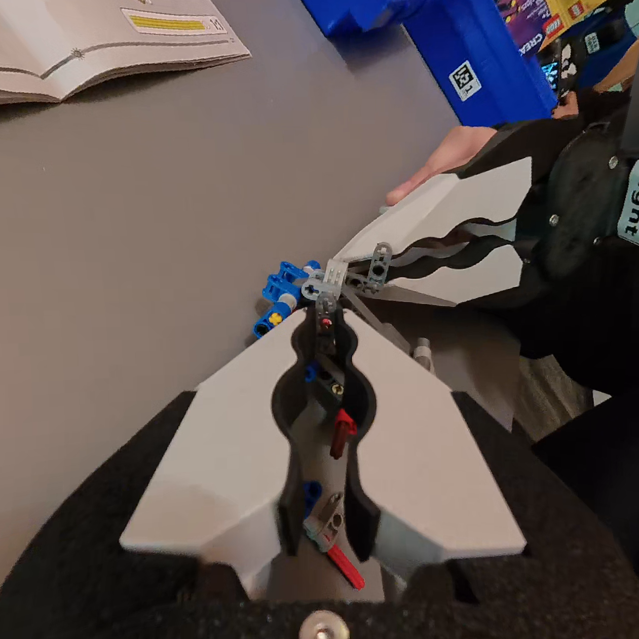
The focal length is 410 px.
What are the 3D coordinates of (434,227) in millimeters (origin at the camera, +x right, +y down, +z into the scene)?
(52, -39, 185)

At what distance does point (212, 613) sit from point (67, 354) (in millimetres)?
99

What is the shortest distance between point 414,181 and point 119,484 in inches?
7.83

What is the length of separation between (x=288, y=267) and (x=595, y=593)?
151mm

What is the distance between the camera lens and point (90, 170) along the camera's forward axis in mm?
152

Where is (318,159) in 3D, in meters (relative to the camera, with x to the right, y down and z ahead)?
(0.000, -0.096, 0.263)

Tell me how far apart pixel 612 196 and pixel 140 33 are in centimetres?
23.6

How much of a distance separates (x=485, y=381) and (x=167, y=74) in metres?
0.278

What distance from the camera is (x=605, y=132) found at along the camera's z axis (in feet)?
0.661

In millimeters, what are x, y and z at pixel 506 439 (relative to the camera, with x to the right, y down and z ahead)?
(39, 25, 81)

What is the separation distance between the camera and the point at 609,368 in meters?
0.361

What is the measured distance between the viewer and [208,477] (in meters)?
0.073

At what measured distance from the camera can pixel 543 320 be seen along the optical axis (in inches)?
14.29

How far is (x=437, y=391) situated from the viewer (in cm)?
9.5

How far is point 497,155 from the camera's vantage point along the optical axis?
0.186 meters

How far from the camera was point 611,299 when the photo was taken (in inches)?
13.45

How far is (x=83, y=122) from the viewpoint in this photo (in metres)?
0.158
